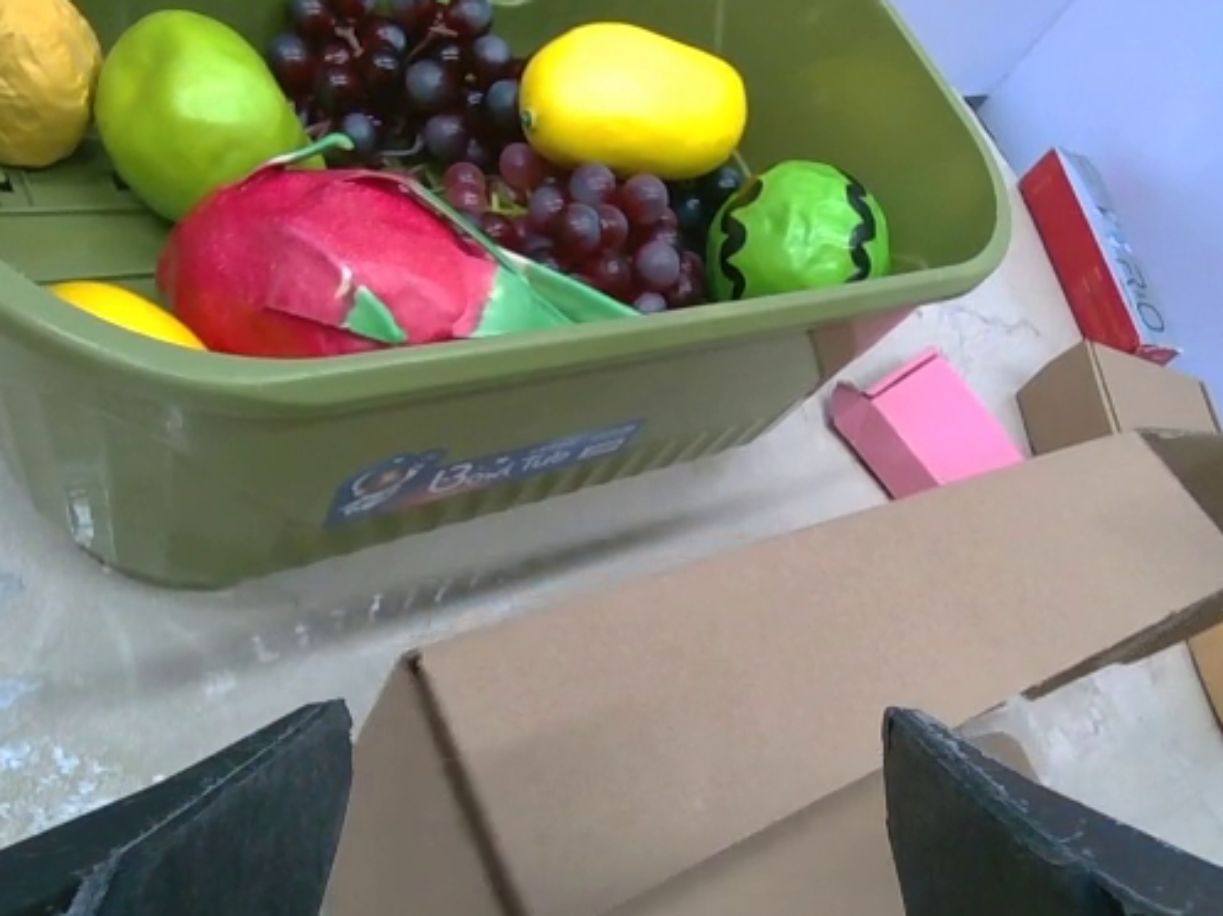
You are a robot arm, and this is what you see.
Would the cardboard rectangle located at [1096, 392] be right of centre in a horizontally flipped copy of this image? no
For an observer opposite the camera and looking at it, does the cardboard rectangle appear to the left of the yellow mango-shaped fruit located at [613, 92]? yes
